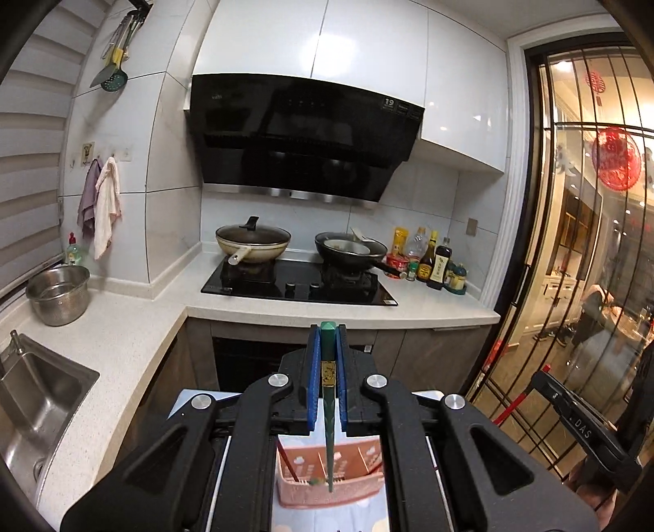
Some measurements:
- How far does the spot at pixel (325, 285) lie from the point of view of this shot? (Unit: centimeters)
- 105.5 centimeters.
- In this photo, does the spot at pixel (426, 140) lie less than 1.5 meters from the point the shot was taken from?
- Yes.
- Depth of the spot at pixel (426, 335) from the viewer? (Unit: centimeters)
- 93.3 centimeters.
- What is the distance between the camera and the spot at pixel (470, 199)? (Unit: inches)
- 48.9 inches.
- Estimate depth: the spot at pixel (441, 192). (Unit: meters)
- 1.364 meters.
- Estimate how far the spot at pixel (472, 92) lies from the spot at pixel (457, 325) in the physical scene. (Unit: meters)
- 1.059 meters.
